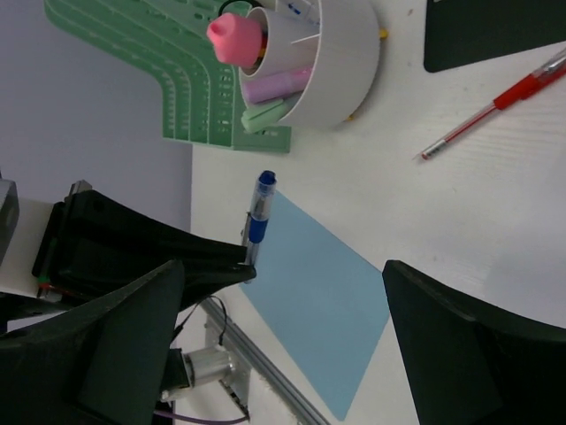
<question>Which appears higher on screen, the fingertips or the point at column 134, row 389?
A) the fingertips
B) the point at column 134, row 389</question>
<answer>A</answer>
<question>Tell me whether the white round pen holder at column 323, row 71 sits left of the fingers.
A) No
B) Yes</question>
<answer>A</answer>
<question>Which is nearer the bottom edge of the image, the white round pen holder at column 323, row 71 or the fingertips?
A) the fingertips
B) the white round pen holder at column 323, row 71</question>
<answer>A</answer>
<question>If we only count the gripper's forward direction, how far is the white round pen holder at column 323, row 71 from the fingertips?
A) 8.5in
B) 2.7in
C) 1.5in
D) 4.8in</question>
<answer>A</answer>
